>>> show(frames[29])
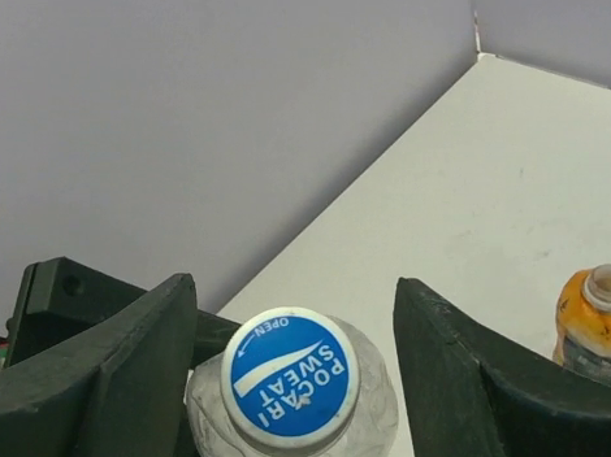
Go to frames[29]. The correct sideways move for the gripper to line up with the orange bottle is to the right.
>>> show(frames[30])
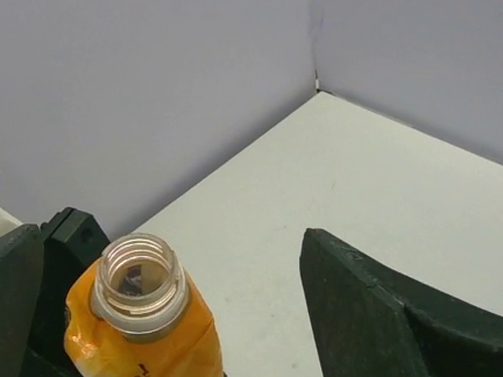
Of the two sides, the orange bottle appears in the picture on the left.
